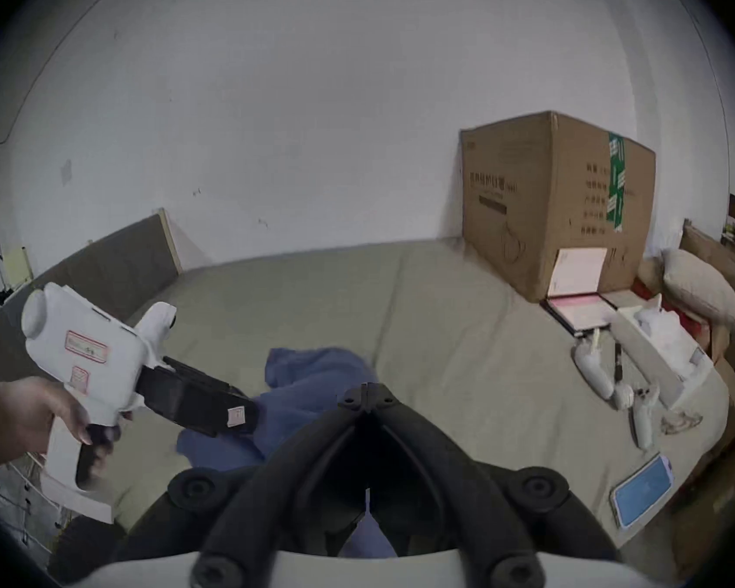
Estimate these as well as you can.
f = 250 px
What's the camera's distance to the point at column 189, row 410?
Around 18.3 cm.
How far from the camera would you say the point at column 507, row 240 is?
Around 68.5 cm.
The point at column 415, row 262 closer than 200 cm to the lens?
Yes.
